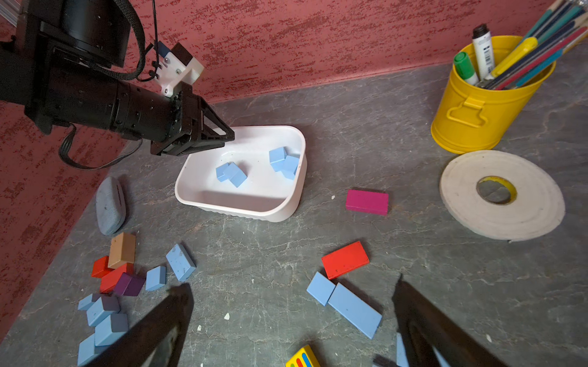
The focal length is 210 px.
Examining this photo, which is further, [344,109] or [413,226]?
[344,109]

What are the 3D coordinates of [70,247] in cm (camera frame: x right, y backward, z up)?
(-53.0, -49.6, -15.3)

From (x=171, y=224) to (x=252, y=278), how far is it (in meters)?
0.226

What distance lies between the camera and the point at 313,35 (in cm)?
43.0

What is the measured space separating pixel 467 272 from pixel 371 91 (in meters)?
0.341

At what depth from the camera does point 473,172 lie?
11.60 inches

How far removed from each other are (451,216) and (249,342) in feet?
1.072

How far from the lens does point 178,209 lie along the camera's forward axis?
44.9cm

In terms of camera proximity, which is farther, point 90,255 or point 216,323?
point 90,255

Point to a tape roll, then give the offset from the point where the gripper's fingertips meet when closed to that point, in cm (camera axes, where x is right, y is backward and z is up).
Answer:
(524,207), offset (29.3, -16.3, 1.9)

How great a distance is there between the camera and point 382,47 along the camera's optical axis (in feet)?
1.416

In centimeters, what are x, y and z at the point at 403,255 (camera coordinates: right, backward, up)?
(15.5, -28.2, -9.7)

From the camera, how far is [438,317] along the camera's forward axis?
0.072 meters

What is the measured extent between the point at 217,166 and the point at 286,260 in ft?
0.852

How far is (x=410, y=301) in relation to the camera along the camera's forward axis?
3.28 inches

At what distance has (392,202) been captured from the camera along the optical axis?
320mm

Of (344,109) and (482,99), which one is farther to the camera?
(344,109)

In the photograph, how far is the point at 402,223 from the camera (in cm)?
30.2
